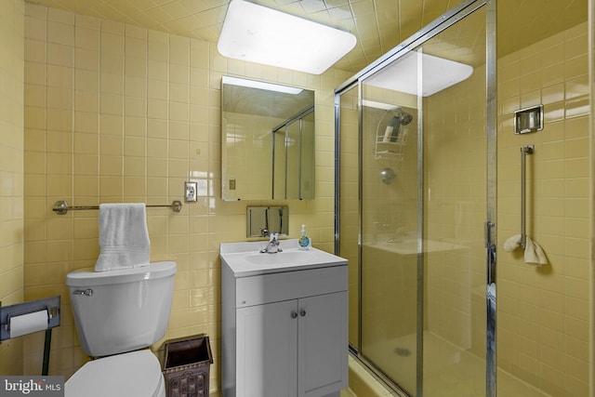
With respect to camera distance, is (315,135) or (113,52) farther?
(315,135)

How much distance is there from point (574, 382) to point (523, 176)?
1.17 m

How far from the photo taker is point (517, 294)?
1809mm

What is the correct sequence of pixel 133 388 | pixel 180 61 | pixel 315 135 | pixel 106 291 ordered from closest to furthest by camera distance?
pixel 133 388
pixel 106 291
pixel 180 61
pixel 315 135

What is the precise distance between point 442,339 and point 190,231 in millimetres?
1477

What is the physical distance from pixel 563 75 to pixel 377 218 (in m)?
1.30

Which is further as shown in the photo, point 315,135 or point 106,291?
point 315,135

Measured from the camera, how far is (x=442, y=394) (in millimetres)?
1370

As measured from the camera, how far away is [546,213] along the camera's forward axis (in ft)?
5.45

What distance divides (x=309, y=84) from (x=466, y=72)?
103 centimetres

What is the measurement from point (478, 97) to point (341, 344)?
1378 mm

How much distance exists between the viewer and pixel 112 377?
108 cm

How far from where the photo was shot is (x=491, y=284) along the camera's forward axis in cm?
112

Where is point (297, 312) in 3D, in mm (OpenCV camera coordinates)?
(-2, 582, 1419)

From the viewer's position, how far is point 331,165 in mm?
2082

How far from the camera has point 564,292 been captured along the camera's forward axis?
62.2 inches

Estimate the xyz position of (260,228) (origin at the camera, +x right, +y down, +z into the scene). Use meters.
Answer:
(-0.24, 0.19, 1.82)

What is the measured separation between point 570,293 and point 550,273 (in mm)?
126

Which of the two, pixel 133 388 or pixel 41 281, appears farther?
pixel 41 281

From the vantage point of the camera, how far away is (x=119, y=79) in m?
1.52

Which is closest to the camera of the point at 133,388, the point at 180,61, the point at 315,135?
the point at 133,388

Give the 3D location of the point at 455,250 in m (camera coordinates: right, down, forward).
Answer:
(0.75, 0.25, 1.33)

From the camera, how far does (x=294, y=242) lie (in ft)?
6.33
